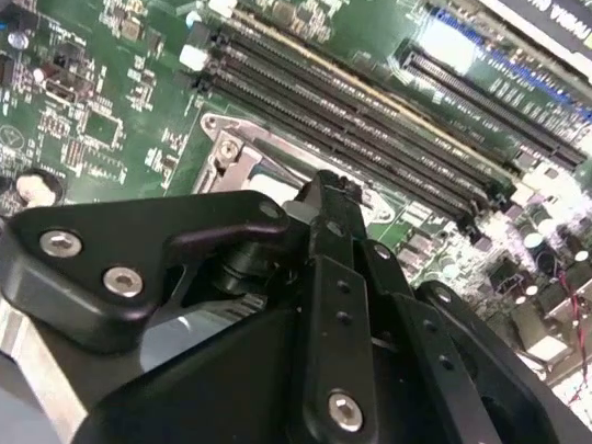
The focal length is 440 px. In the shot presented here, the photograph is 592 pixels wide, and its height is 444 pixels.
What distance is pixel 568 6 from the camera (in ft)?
0.33

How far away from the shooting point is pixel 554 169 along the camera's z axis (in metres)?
0.19

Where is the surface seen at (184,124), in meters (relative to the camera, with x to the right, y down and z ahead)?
(-0.051, -0.045, 0.200)

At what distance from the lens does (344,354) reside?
2.88 inches

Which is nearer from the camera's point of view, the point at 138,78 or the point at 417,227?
the point at 138,78

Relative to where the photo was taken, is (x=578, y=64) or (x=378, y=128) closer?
(x=578, y=64)

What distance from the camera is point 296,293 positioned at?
9.8 centimetres

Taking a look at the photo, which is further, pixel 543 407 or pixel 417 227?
pixel 417 227

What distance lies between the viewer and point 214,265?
0.11 metres

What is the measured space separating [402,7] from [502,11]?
0.07 metres

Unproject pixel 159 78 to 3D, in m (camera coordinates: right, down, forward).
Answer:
(-0.059, -0.063, 0.189)

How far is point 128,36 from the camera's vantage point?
0.18m

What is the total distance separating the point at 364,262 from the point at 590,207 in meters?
0.15

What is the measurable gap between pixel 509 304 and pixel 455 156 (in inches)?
3.93

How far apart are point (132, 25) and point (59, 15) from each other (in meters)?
0.03

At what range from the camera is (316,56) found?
17.5 centimetres

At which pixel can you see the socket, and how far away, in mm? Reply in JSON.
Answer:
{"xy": [239, 161], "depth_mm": 199}

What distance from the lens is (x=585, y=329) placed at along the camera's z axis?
0.21 metres
